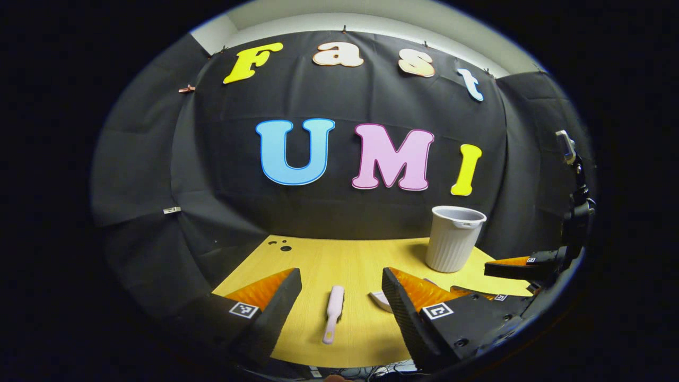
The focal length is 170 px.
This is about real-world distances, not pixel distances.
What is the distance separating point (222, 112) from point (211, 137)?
0.144 meters

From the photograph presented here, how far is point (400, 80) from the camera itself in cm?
52.1

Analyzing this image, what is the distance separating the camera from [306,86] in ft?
1.756

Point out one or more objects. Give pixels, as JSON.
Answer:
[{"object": "small broom", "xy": [334, 304]}]

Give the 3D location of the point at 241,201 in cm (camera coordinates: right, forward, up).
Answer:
(-45.0, 68.7, -4.1)

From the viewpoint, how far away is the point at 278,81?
20.59 inches

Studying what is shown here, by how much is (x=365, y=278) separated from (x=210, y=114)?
101.1cm

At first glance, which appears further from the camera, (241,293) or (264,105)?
(264,105)

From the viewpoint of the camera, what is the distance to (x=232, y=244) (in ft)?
2.380

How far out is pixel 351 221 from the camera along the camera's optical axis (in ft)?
2.381

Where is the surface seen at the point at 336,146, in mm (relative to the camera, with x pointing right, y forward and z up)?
(-9, 624, 205)

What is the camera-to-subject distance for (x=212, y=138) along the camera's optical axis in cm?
58.2

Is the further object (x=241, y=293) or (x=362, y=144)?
(x=362, y=144)

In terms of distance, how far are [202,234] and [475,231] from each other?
1.118m

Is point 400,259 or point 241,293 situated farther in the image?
point 400,259

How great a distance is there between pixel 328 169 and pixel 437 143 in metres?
0.485

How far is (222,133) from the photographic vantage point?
1.904ft

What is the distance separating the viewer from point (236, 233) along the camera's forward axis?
2.373 feet
